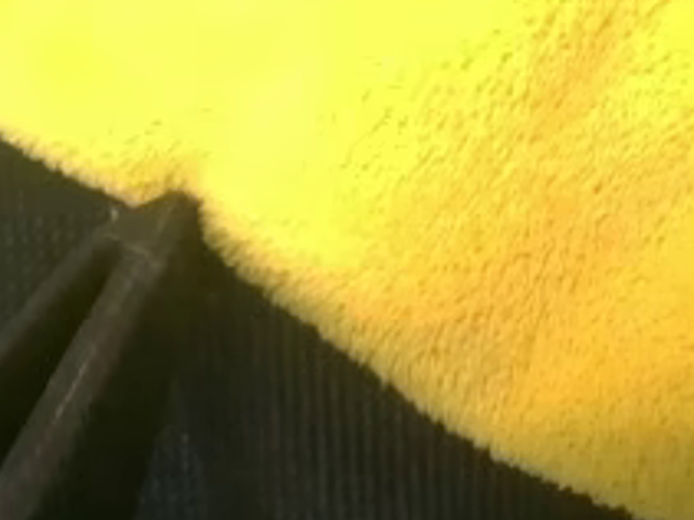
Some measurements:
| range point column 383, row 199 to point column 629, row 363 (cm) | 3.4 |
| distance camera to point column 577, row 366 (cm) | 12.1 |
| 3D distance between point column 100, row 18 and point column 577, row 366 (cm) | 6.8 |
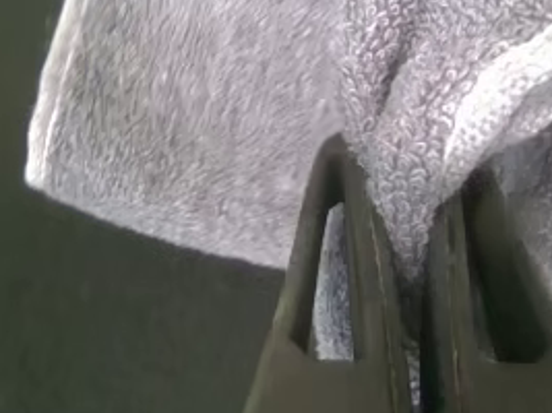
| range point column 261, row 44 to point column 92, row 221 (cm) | 7.2 |
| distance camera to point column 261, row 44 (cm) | 16.7 |
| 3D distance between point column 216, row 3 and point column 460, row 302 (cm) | 10.8 |
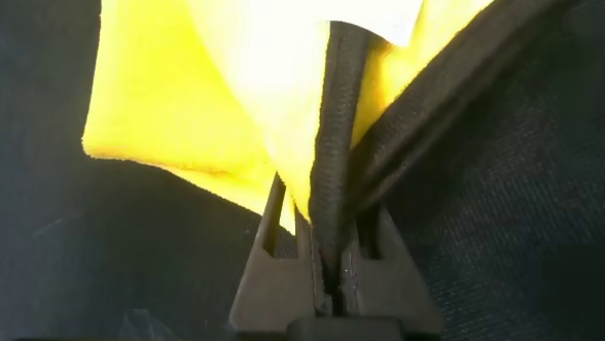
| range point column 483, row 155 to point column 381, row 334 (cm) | 9.0 |
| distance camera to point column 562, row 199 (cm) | 12.0 |
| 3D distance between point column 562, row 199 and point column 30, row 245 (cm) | 28.8 |
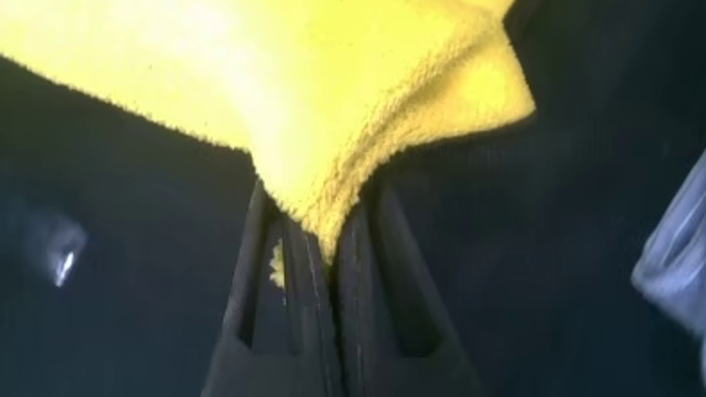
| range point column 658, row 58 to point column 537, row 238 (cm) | 7.0 |
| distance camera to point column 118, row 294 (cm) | 22.5 |
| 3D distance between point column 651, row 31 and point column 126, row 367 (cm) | 22.7 |
